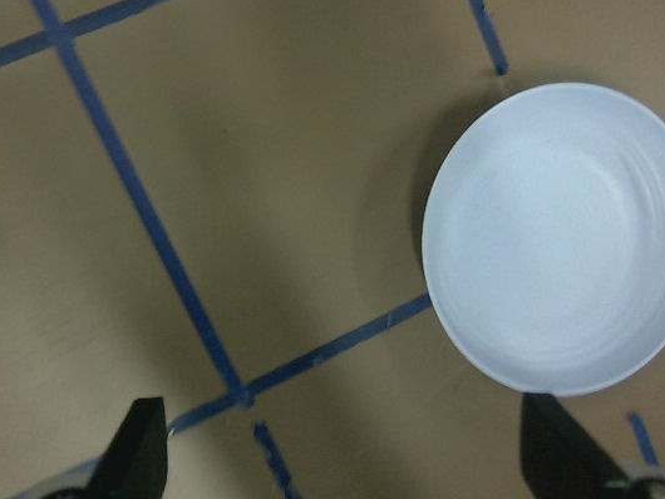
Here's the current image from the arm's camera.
The plate at (556,238) sits on which side of the fingers, left or right? Tell me briefly. Right, that's it.
Camera distance of the plate at (556,238)? Tell me briefly. Looks like 391 mm.
